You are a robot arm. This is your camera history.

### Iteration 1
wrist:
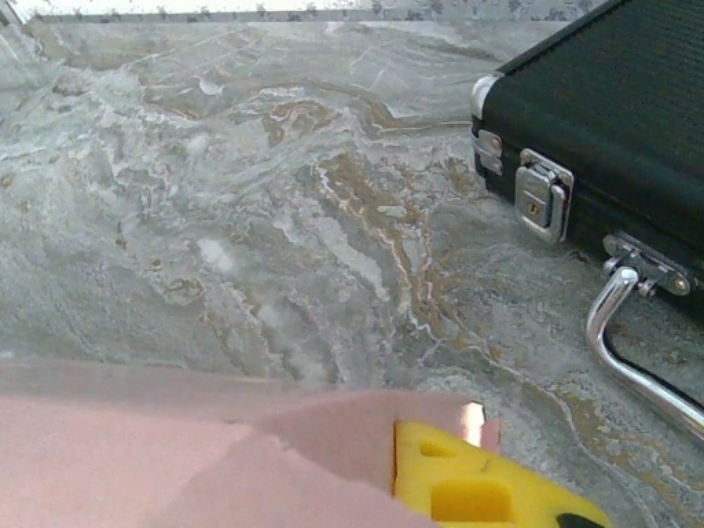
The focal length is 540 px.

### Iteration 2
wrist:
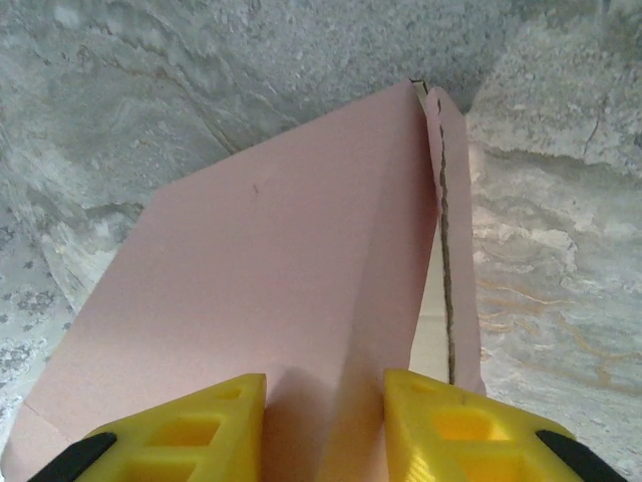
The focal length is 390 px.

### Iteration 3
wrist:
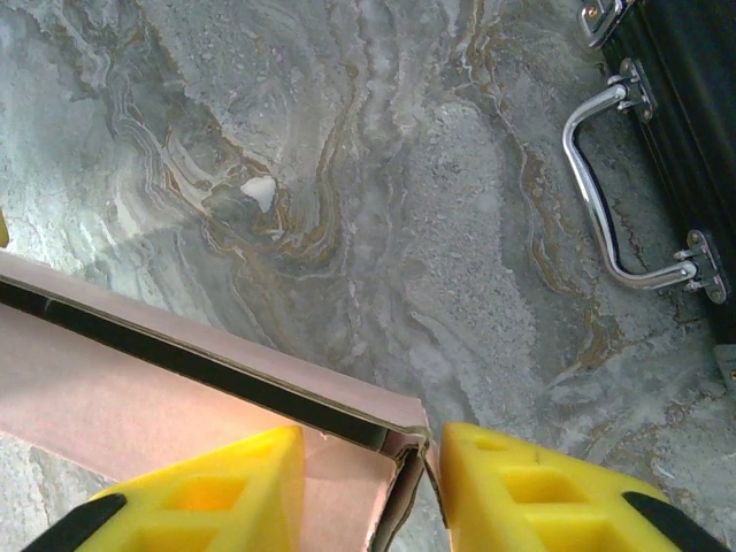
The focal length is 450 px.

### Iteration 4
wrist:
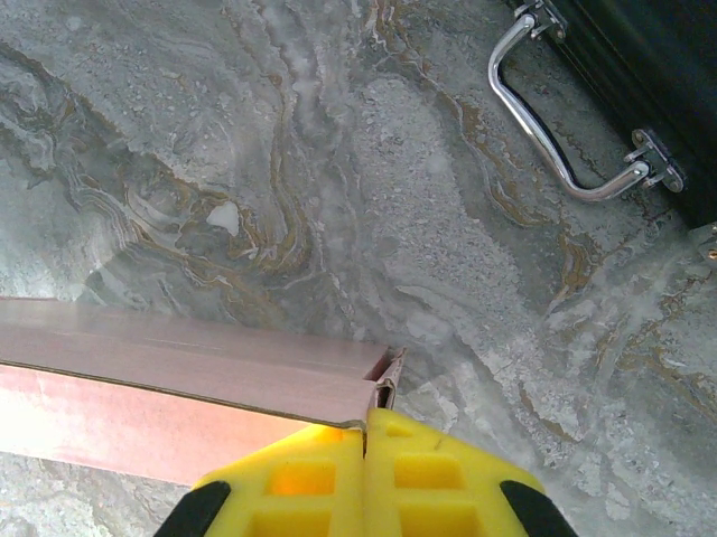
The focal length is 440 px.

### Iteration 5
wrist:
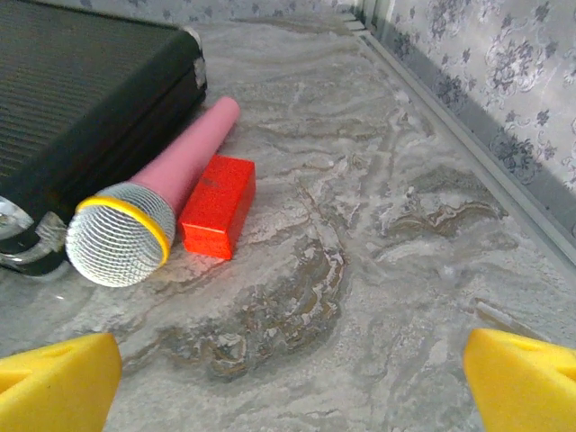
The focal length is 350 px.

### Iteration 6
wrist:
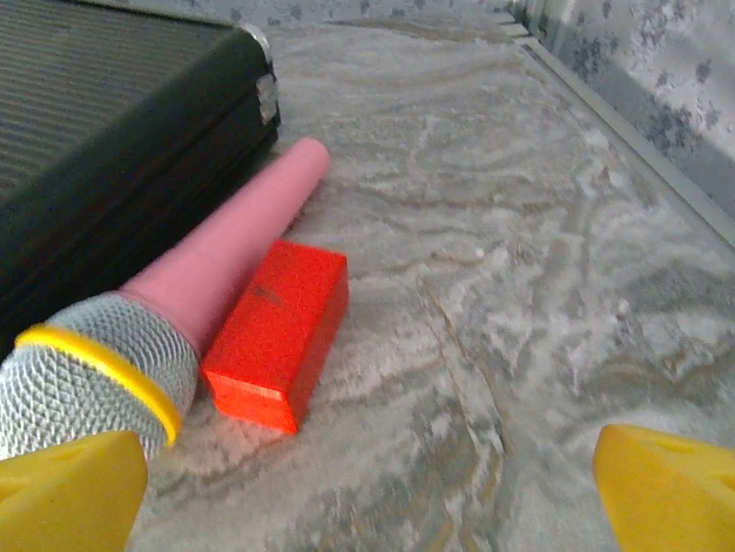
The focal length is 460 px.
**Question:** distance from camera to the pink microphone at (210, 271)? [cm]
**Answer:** 16.4 cm

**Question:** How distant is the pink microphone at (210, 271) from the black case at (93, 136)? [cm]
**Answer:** 6.0 cm

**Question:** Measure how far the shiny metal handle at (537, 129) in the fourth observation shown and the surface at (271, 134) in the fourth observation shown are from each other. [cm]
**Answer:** 15.1 cm

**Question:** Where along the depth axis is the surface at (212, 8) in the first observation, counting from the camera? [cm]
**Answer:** 51.6 cm

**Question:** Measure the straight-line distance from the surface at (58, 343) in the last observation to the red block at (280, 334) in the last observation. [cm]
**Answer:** 6.0 cm

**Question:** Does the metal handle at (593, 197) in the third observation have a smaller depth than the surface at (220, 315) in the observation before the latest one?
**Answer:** no

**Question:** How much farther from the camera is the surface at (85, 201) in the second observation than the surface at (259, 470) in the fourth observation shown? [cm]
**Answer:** 31.5 cm

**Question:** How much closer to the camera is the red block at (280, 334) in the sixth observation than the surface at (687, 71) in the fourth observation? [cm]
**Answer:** 3.1 cm

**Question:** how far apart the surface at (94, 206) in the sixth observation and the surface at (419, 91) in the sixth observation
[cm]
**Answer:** 22.6 cm

